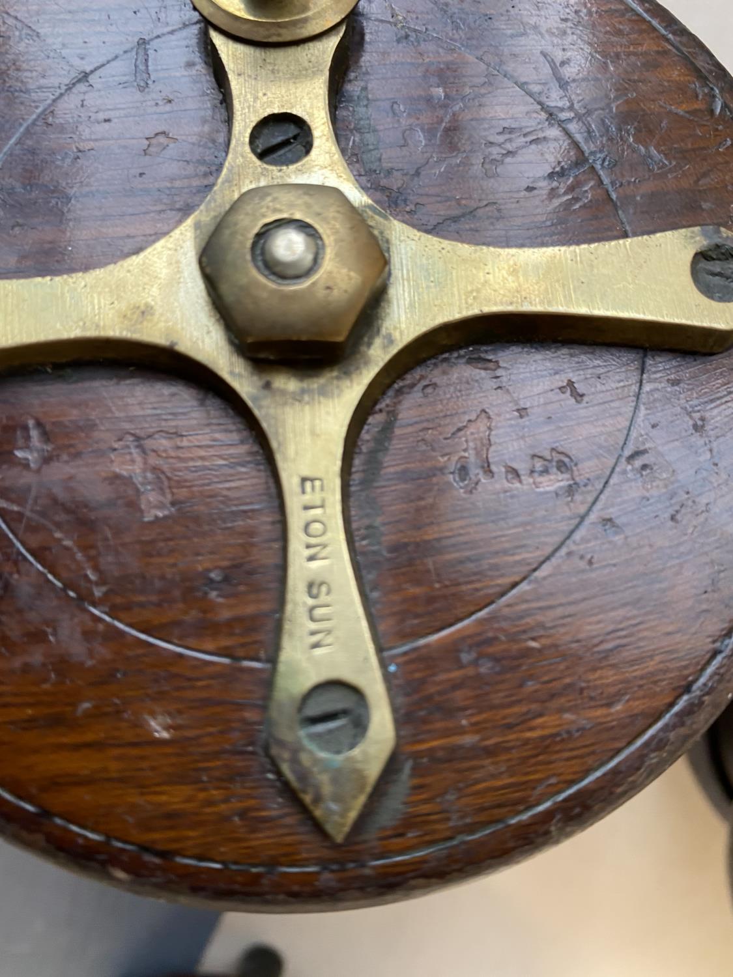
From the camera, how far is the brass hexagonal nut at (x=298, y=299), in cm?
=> 11.0
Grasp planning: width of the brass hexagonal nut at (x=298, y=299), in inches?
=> 0.6
